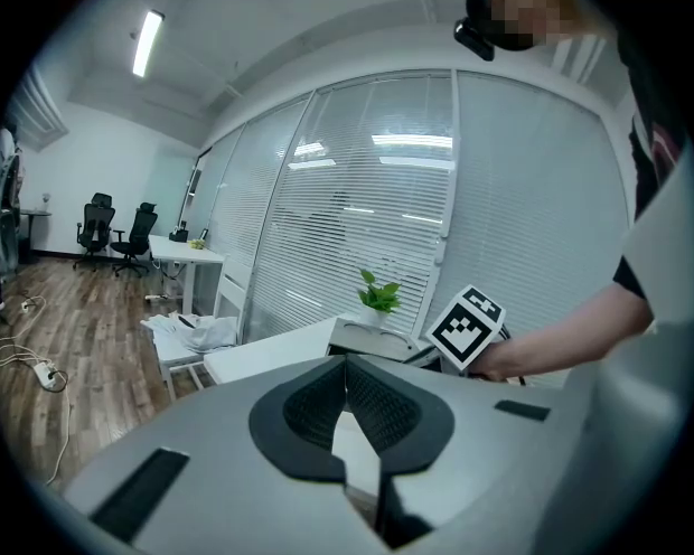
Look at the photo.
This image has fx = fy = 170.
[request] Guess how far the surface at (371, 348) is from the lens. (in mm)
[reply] 365
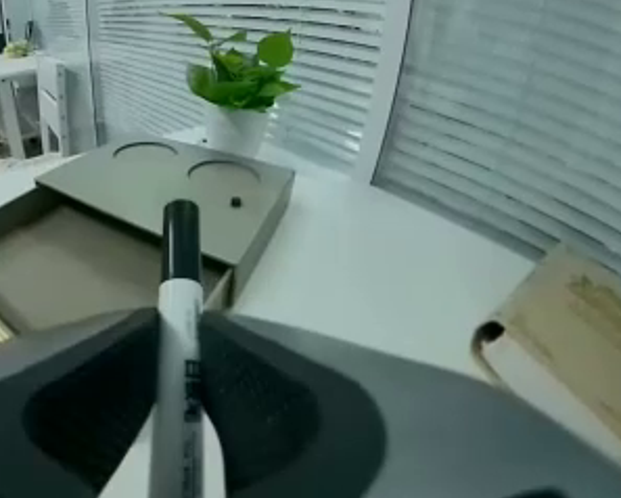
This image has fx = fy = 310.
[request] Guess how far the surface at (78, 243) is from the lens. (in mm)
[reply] 252
